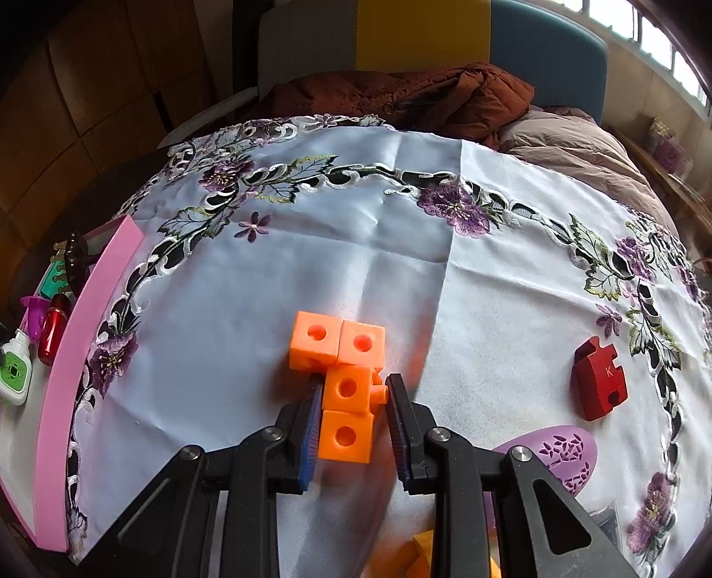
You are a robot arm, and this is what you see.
From the viewpoint of this photo, the spot at (520, 337) is thirteen centimetres away.
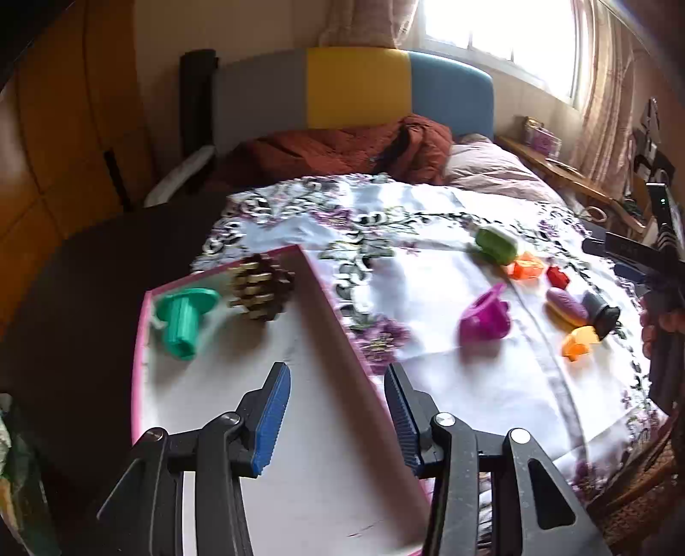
From the viewpoint of this photo, the spot at (359, 175) is forty-seven centimetres away.
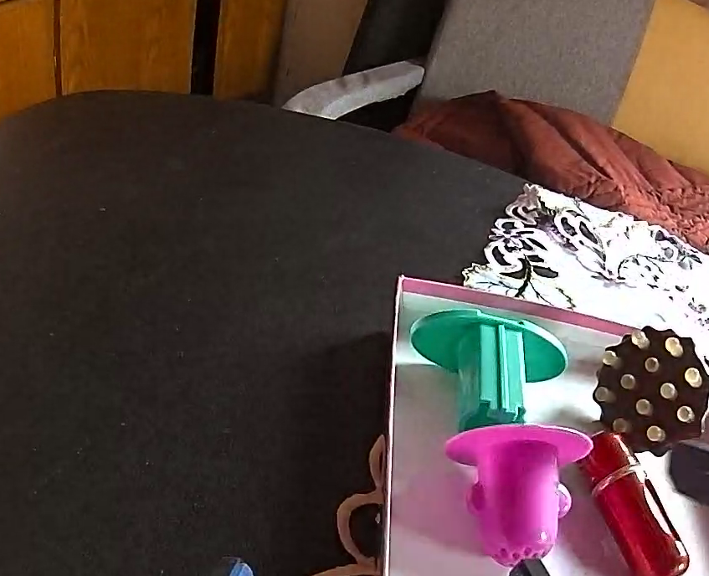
From the viewpoint of this photo, the spot at (94, 195) is thirty-seven centimetres away.
